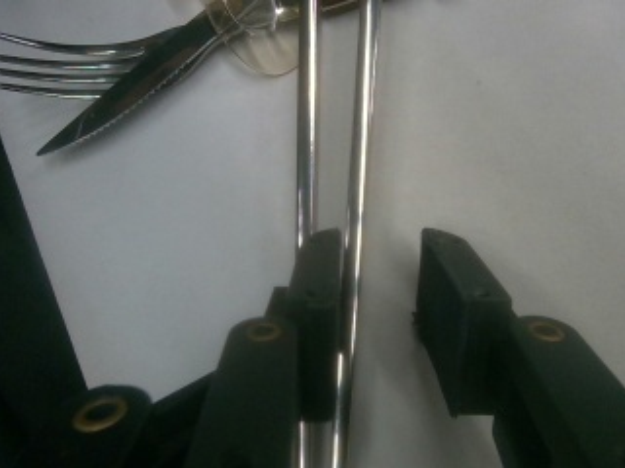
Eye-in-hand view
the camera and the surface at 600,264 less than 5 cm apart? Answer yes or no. No
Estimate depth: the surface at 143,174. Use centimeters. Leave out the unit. 13.9
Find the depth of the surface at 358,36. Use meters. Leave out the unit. 0.138
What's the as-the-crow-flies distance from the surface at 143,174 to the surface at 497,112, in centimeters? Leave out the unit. 11.1
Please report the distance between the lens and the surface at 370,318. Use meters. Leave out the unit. 0.113
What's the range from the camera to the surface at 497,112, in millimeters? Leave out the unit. 122
